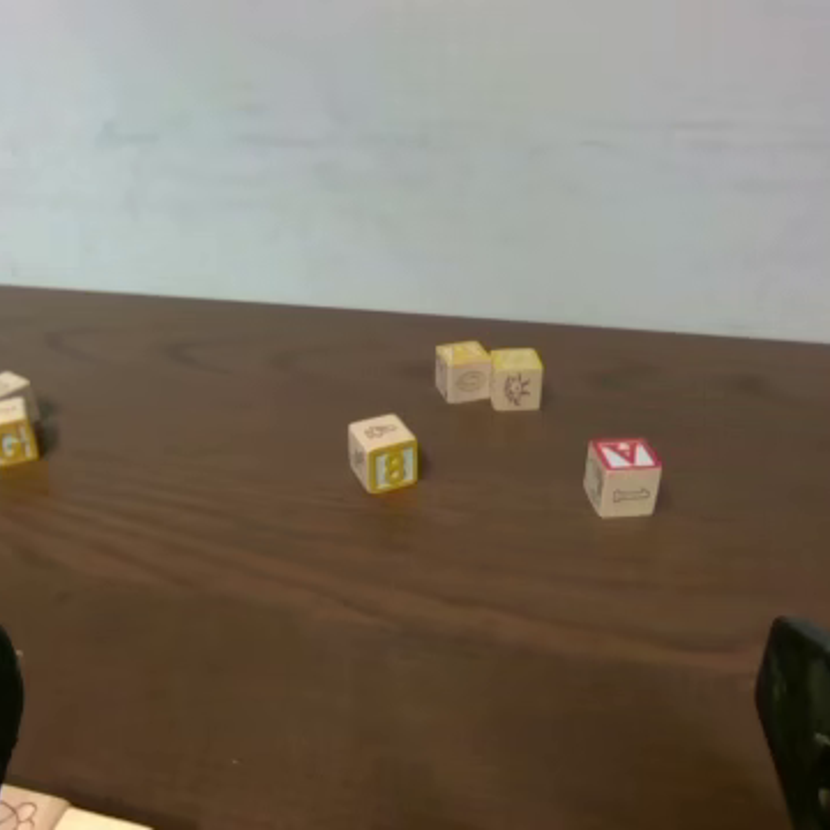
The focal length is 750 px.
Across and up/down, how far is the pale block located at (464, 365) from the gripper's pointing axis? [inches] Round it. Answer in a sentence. Aligning the claw with the pale block located at (464, 365) in gripper coordinates takes 2 inches right and 4 inches down.
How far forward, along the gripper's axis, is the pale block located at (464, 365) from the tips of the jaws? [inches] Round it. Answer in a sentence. Moving straight along its axis, the tool tip reaches the level of the pale block located at (464, 365) after 15 inches.
